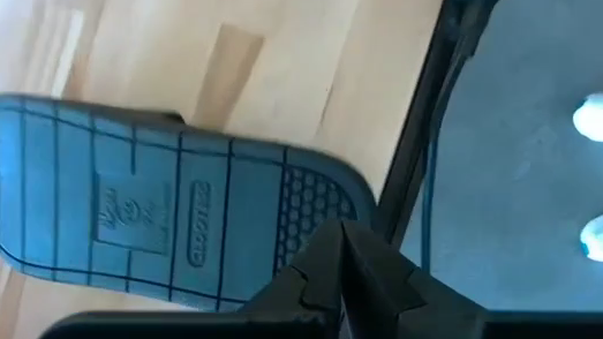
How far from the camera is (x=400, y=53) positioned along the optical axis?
0.237 meters

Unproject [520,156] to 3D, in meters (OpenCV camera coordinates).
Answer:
(0.136, -0.008, 0.227)

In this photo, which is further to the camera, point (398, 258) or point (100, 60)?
point (100, 60)

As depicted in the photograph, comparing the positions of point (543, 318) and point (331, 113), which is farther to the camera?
point (331, 113)

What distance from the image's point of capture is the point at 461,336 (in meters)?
0.039

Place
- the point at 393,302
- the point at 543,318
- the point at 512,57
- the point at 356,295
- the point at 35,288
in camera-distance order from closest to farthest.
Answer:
the point at 543,318
the point at 393,302
the point at 356,295
the point at 512,57
the point at 35,288

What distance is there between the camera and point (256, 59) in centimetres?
24.7

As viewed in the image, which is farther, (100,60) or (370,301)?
(100,60)

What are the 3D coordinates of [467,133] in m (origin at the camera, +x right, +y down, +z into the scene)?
(0.104, -0.023, 0.231)

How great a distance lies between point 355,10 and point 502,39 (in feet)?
0.304

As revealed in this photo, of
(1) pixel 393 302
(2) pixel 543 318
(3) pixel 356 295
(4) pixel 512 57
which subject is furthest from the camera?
(4) pixel 512 57

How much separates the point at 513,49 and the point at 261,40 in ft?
0.522

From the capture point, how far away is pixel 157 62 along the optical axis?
10.04 inches

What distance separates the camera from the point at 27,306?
0.266m

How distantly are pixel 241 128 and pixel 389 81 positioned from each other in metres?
0.101

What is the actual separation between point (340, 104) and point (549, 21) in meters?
0.136

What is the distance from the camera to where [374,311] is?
0.070 meters

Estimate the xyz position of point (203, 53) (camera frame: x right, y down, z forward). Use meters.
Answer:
(-0.065, -0.077, 0.251)

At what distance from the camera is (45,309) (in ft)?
0.867

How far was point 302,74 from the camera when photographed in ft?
0.800

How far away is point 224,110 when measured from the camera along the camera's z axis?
0.820 ft

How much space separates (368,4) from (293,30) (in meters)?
0.051

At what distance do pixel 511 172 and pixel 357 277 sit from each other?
7.51 inches
